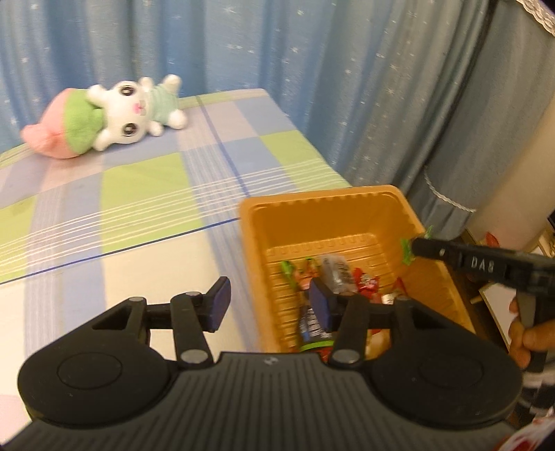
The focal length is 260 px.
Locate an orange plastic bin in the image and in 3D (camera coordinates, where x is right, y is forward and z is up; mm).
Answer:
(378,207), at (143, 323, 17)

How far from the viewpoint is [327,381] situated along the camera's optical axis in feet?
0.17

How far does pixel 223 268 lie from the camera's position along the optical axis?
0.30 m

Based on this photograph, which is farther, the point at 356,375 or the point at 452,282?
the point at 452,282

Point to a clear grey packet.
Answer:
(334, 272)

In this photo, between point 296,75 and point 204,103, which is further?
point 296,75

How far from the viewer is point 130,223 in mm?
323

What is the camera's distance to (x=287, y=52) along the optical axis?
67.0 centimetres

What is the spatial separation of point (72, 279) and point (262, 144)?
37.8 cm

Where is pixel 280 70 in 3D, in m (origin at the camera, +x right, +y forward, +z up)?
(0.029, 0.716, 0.469)

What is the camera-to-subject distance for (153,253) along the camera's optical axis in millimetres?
301

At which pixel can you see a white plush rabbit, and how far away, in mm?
(134,107), 387 mm

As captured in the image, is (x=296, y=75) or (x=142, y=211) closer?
(x=142, y=211)

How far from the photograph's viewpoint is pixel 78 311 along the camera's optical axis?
0.24 meters

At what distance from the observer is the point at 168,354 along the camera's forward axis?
0.747 ft

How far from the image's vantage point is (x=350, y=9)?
540 millimetres

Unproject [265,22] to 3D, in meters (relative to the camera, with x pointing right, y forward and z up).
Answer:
(-0.014, 0.511, 0.495)

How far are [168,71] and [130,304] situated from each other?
2.325 ft

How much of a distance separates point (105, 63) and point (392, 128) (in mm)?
1132

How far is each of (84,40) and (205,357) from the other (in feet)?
2.55
